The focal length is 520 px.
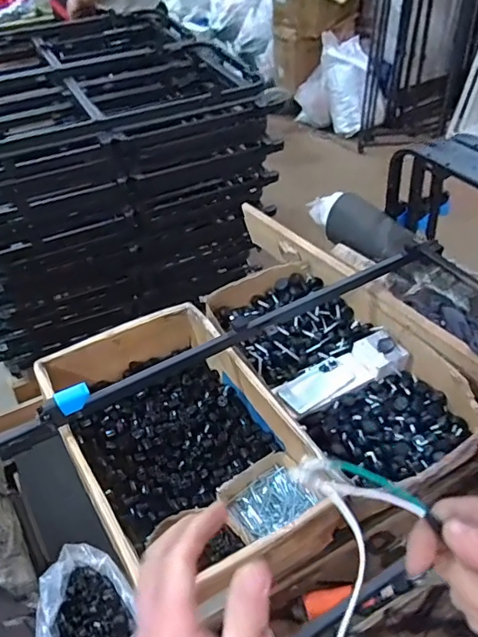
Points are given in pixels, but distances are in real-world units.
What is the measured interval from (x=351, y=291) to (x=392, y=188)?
284mm

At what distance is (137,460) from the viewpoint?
932 millimetres

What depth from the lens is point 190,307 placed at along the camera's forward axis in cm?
106.9

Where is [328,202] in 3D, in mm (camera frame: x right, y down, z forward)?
(233, -298, 1410)

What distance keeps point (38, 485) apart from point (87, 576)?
34.0 cm

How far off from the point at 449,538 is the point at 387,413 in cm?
71.5

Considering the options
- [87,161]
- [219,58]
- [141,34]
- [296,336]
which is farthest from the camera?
[141,34]

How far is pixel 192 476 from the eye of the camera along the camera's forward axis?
926 millimetres

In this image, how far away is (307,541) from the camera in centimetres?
88.0

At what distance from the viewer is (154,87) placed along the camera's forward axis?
7.790ft

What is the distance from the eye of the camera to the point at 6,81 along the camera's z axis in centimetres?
181.3

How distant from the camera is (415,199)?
1290 millimetres

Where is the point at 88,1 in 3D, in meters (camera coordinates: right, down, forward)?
(-0.665, -1.385, 2.404)

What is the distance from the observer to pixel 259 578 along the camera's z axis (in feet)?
1.003

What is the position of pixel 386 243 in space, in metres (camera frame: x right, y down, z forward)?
(0.334, -0.167, 1.223)

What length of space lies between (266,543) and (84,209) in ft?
4.016

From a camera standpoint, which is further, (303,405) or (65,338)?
(65,338)

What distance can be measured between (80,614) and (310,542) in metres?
0.401

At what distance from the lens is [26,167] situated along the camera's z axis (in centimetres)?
147.8

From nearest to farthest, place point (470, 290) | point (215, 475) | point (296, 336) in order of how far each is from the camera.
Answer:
point (215, 475), point (470, 290), point (296, 336)

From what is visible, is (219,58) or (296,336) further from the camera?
(219,58)

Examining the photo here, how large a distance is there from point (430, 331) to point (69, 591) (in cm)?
78.1

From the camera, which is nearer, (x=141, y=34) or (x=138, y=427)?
(x=138, y=427)
